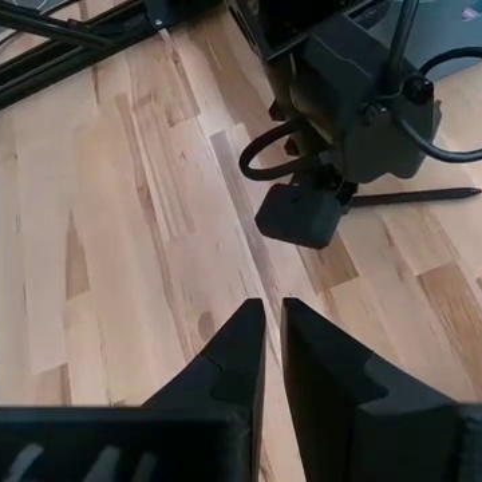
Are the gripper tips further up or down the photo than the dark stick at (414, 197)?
Down.
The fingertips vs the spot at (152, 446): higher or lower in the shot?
Higher.
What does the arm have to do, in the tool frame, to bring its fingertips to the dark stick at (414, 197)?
Right: 164 mm, down: 51 mm, forward: 312 mm.
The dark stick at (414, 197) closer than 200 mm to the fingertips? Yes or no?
No.
